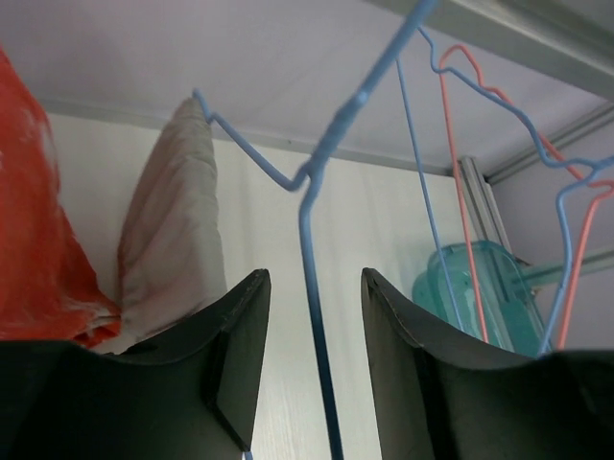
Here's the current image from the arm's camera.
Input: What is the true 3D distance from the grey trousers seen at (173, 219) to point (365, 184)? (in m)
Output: Looks like 0.515 m.
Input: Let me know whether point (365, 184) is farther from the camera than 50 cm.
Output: Yes.
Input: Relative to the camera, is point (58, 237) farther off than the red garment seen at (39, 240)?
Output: Yes.
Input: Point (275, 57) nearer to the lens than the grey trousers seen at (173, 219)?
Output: No.
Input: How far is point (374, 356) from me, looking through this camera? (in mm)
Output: It's about 121 mm away.
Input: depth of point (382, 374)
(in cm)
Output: Close to 10.6 cm.
